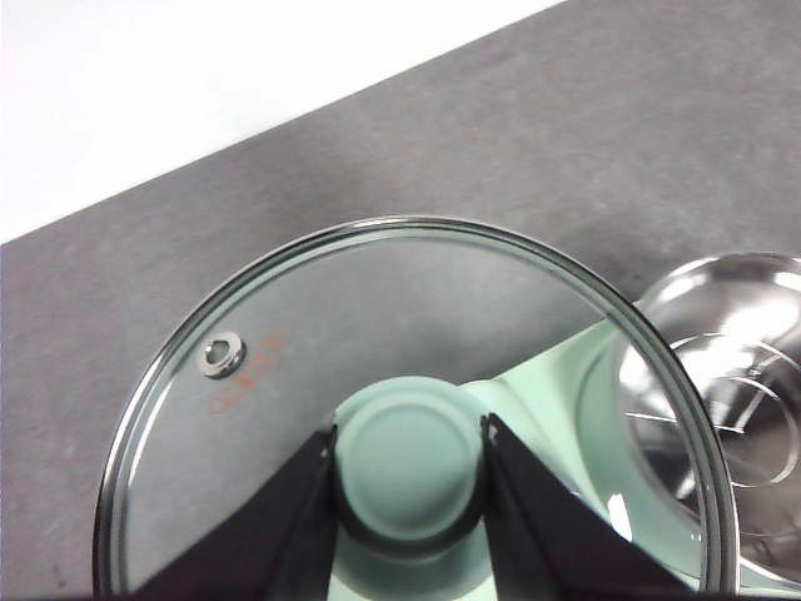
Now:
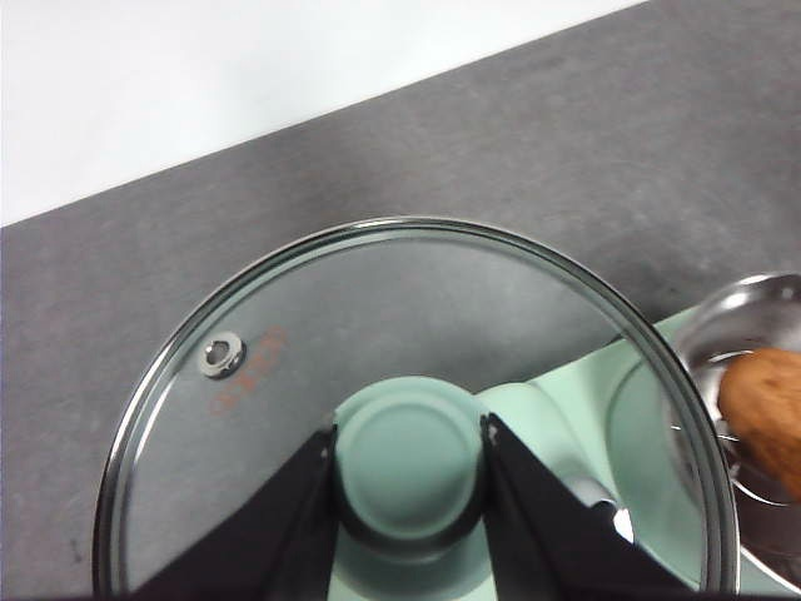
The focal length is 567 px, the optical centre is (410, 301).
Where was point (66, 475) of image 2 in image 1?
[43, 503]
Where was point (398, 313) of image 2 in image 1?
[364, 318]
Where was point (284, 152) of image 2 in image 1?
[243, 165]
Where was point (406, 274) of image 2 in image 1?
[368, 279]
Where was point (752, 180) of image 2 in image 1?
[707, 161]
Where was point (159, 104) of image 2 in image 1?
[110, 127]
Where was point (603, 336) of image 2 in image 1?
[571, 326]
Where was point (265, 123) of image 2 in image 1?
[222, 137]
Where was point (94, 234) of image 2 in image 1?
[57, 261]
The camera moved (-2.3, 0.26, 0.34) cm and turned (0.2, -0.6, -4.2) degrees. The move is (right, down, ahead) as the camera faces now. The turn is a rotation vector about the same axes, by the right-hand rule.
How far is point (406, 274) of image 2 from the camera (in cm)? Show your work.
Match in image 1: (368, 279)
Lens distortion: small
With the camera's turn undone = (368, 279) rotated by (-0.2, 0.6, 4.2) degrees = (376, 278)
Parallax in x = 376 - 406 = -30 px
Pixels from centre = 376 - 410 = -34 px
Depth = (focal length × move right - pixels from centre × move ahead) / parallax = (567 × (-2.3) - (-34) × 0.34) / (-30) = (-1304.1 - (-11.56)) / (-30) = -1292.54 / (-30) = 43.1 cm
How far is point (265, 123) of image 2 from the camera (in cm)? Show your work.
Match in image 1: (222, 137)
Lens distortion: small
With the camera's turn undone = (222, 137) rotated by (-0.2, 0.6, 4.2) degrees = (241, 127)
Parallax in x = 241 - 265 = -24 px
Pixels from centre = 241 - 410 = -169 px
Depth = (focal length × move right - pixels from centre × move ahead) / parallax = (567 × (-2.3) - (-169) × 0.34) / (-24) = (-1304.1 - (-57.46)) / (-24) = -1246.64 / (-24) = 51.9 cm
